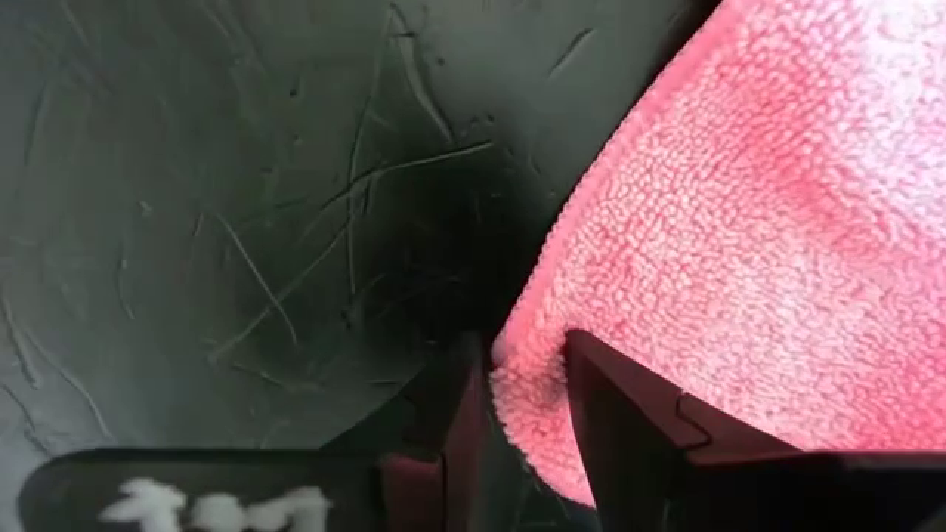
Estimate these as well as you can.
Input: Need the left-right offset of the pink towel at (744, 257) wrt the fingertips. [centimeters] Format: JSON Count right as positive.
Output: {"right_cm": 4.8}
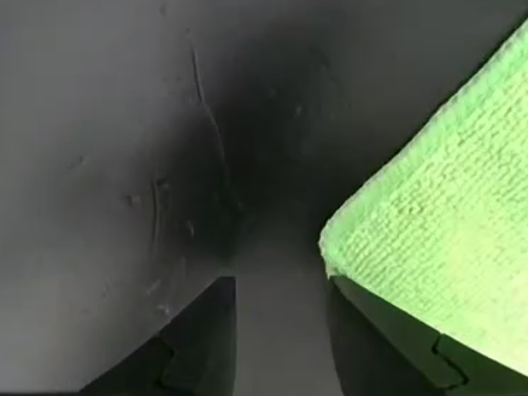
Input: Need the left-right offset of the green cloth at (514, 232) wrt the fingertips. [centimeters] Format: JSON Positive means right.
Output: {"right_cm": 6.2}
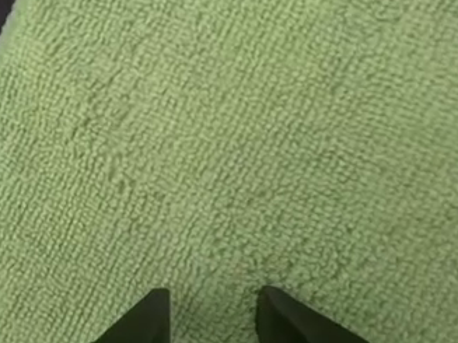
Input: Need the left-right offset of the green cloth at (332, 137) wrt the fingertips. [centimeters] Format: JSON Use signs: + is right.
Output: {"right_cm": 2.5}
